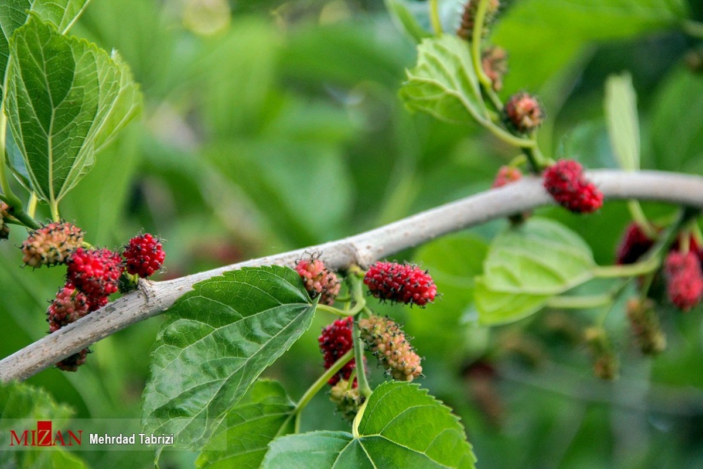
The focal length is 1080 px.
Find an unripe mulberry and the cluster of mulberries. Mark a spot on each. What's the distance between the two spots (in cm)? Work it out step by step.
Unripe mulberry: at (400, 283), depth ≈ 31.7 cm
Cluster of mulberries: at (85, 274), depth ≈ 29.7 cm
Gap in the image plane ≈ 8.7 cm
Depth gap = 31.7 − 29.7 = 2.0 cm
Total distance = √(gap in the image plane² + depth gap²) = √(8.7² + 2.0²) = 8.9 cm
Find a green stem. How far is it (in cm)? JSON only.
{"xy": [359, 362], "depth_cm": 31.7}
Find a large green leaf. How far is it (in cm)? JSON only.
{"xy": [63, 104], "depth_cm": 31.0}
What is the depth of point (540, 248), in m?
0.426
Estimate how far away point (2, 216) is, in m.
0.307
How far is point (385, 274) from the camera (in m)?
0.319
